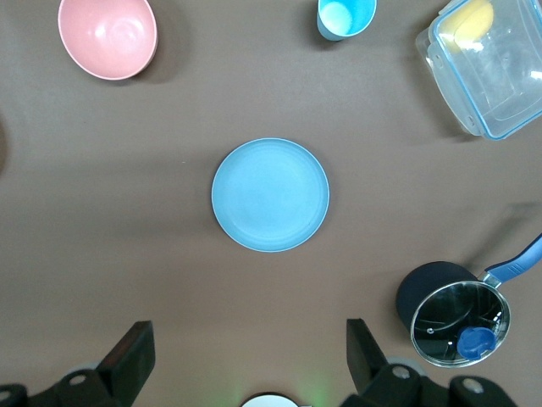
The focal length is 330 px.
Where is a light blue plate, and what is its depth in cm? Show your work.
Pixel: (269, 195)
Opposite edges: (212, 195), (329, 195)
Span in the image = 329 - 212 = 117 px
True span ~ 20.4 cm
Distance = focal length * true span / span in the image = 330 * 20.4 / 117 = 57.5 cm
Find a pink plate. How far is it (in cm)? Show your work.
Pixel: (110, 36)
Opposite edges: (62, 39), (157, 39)
Span in the image = 157 - 62 = 95 px
True span ~ 13.1 cm
Distance = focal length * true span / span in the image = 330 * 13.1 / 95 = 45.5 cm
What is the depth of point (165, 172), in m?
0.572
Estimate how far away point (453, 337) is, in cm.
56.3
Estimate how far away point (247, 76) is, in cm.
53.5
